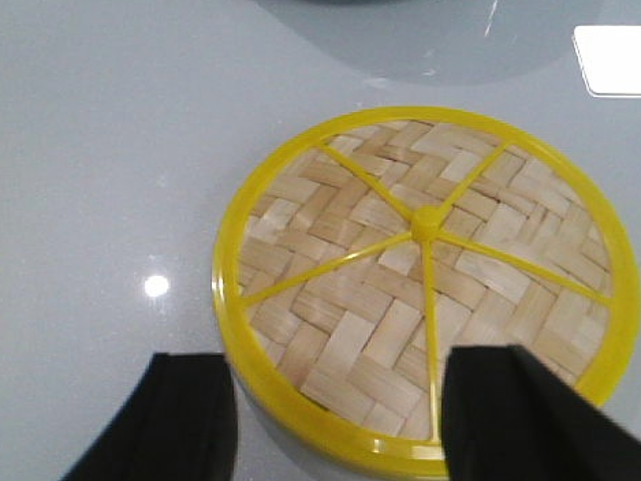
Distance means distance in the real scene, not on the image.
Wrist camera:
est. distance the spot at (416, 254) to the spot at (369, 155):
0.078 meters
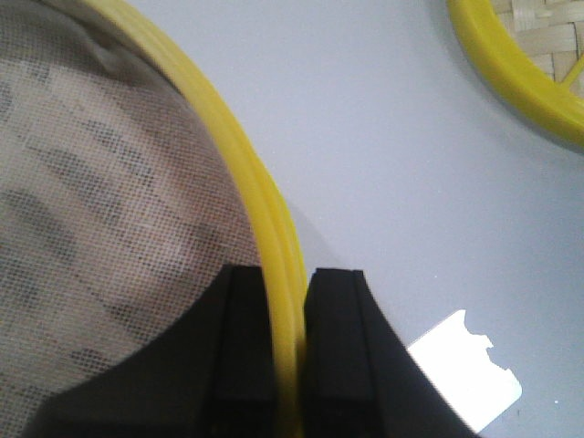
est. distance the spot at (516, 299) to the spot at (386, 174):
0.093 meters
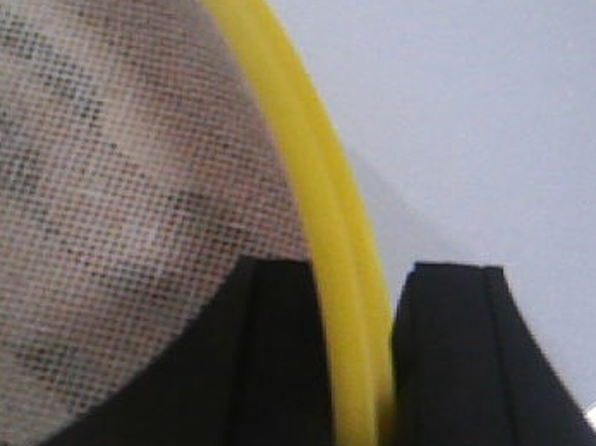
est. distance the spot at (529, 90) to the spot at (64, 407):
0.149 meters
